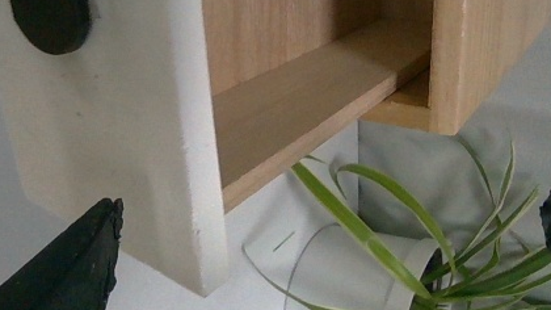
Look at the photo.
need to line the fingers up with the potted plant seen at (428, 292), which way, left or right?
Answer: Right
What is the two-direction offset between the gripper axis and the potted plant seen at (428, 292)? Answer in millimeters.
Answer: Right 134mm, down 326mm
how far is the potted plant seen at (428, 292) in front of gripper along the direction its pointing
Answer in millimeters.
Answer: About 238mm
